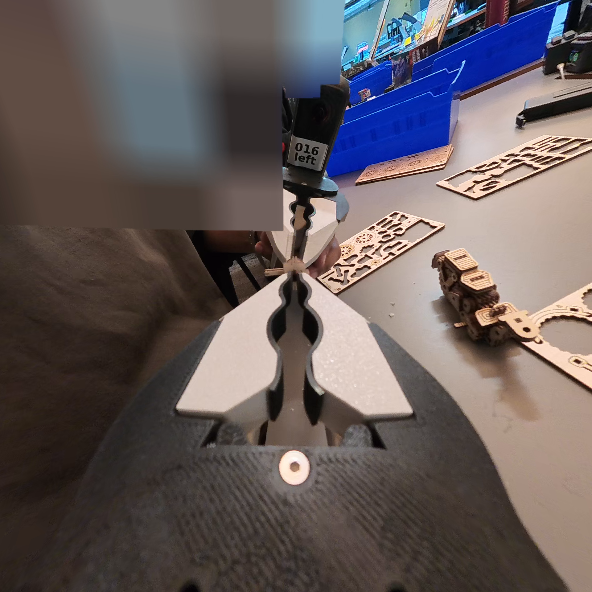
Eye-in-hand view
Quick one: the blue bin seen at (394, 128) nearer the lens than the partly built wooden model seen at (467, 294)?
no
Estimate the real-world distance between the partly built wooden model seen at (467, 294) and pixel (157, 384).
approx. 8.2 inches
What distance is there between the blue bin seen at (394, 128) and pixel (429, 134)?
approx. 2.7 inches
What distance separates pixel (351, 414) from pixel (530, 158)?
approx. 18.7 inches
